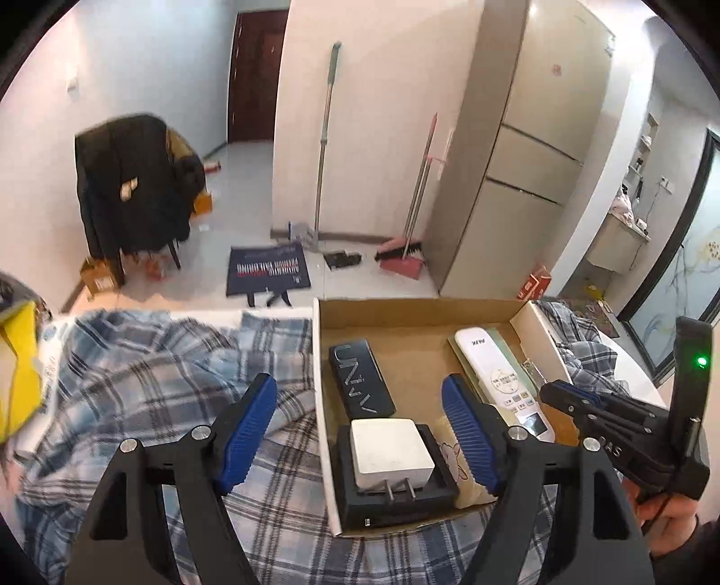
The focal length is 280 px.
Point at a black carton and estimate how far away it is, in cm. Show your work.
Position in the image: (361, 379)
Edges: (338, 389), (381, 374)
Size in the image = sqrt((381 - 338)^2 + (389 - 374)^2) = 46 px
True size ≈ 3.6 cm
Distance from the camera = focal length * true size / size in the image = 280 * 3.6 / 46 = 21.9 cm
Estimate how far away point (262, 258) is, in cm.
145.0
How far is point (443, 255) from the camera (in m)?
1.387
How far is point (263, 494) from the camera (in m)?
0.152
